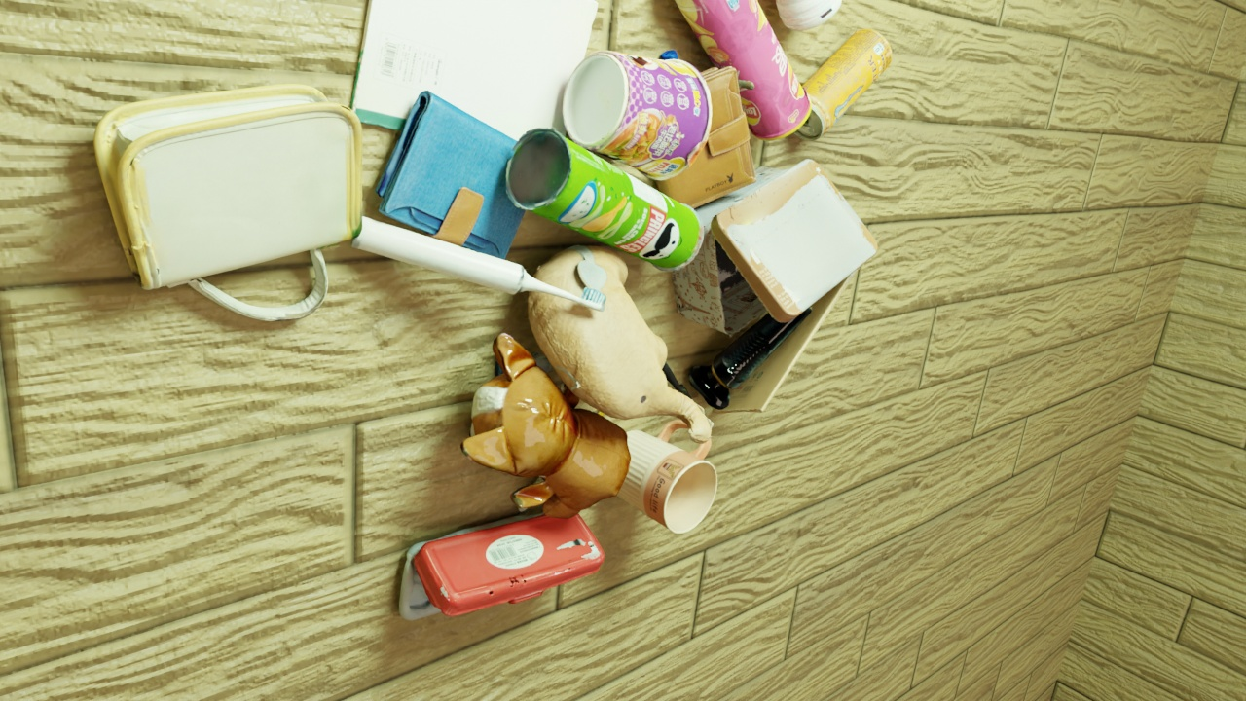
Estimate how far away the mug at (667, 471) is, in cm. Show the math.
Opposite edges: (674, 421), (674, 533)
True span parallel to the image plane ≈ 12.5 cm
Apparent span = 533 − 421 = 112 px
Focal length ≈ 890 px
Distance = focal length × true span / apparent span = 890 × 12.5 / 112 = 99.3 cm
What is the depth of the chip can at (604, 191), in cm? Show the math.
Opposite edges: (509, 157), (700, 244)
True span parallel to the image plane ≈ 19.4 cm
Apparent span = √((700 − 509)² + (244 − 157)²) = 210 px
Distance = focal length × true span / apparent span = 890 × 19.4 / 210 = 82.2 cm
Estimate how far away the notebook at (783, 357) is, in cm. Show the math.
Opposite edges: (852, 279), (724, 411)
True span parallel to the image plane ≈ 22.0 cm
Apparent span = √((852 − 724)² + (411 − 279)²) = 184 px
Distance = focal length × true span / apparent span = 890 × 22.0 / 184 = 106.4 cm
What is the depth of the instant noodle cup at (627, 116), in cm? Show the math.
Opposite edges: (561, 113), (712, 113)
True span parallel to the image plane ≈ 13.5 cm
Apparent span = 712 − 561 = 151 px
Distance = focal length × true span / apparent span = 890 × 13.5 / 151 = 79.6 cm
